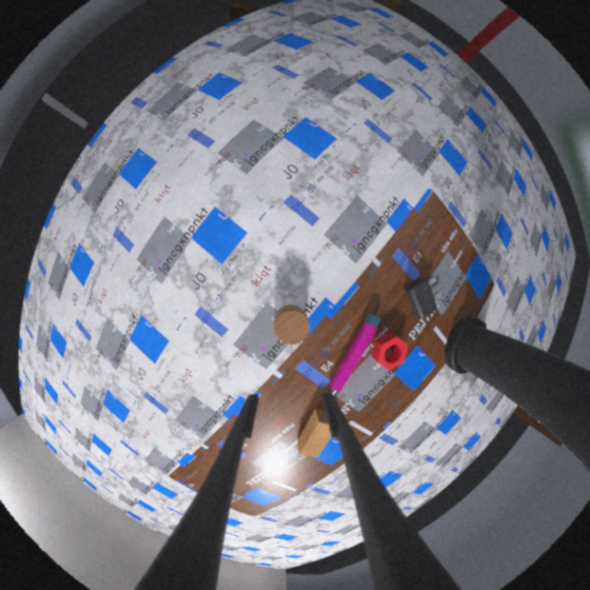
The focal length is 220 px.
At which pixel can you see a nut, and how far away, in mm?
(395, 354), 258 mm

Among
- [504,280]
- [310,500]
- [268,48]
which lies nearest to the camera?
[268,48]

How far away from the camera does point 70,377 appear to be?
237 millimetres

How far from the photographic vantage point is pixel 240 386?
257 millimetres

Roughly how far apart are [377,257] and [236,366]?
0.212 metres

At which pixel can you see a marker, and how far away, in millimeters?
(354, 353), 246 millimeters

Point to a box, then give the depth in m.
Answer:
(314, 435), 0.242 m

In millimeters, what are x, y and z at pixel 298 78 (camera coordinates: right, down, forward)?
(5, -305, 209)

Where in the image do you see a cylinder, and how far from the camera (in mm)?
[291,325], 219 mm

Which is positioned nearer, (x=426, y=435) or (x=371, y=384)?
(x=371, y=384)

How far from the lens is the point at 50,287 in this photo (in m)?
0.215

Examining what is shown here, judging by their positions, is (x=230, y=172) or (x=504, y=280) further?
(x=504, y=280)

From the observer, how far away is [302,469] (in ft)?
0.932

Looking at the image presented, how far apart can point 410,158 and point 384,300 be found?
0.655ft

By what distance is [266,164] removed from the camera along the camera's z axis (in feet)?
0.742

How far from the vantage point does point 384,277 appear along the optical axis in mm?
253

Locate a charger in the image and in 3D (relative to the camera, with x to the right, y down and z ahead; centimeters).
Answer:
(421,297), at (15.1, 0.3, 23.7)

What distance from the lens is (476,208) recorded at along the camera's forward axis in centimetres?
25.1

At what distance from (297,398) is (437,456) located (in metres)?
0.365

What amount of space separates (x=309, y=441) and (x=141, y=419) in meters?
0.261

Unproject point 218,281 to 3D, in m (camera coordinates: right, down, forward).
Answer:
(-0.085, -0.015, 0.240)

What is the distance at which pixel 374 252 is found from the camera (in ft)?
0.814
